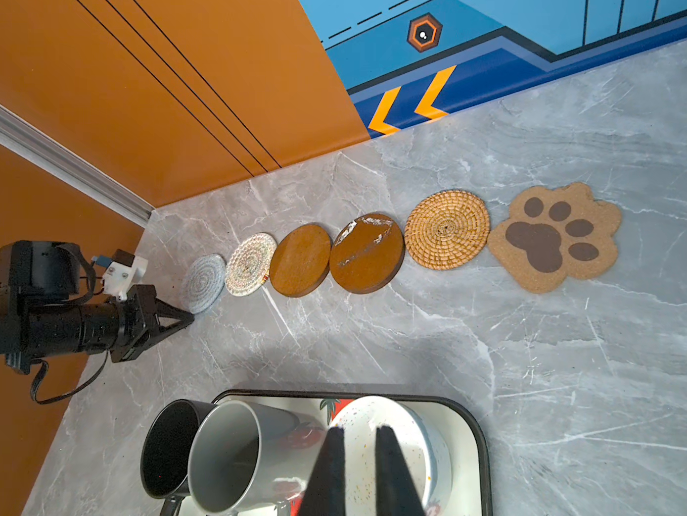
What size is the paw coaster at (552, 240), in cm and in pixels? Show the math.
Actual size ≈ 12.3 cm
Edge pixels: (523, 287), (591, 192)
Size in pixels = sqrt((591 - 523)^2 + (287 - 192)^2) = 117 px
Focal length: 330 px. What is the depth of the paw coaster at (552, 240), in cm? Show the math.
Depth = focal length * actual size / size in pixels = 330 * 12.3 / 117 = 34.7 cm
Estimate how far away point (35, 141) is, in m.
0.65
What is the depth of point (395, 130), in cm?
57.7
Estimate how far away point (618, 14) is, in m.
0.41
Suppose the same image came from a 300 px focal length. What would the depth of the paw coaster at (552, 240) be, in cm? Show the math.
Depth = focal length * actual size / size in pixels = 300 * 12.3 / 117 = 31.5 cm
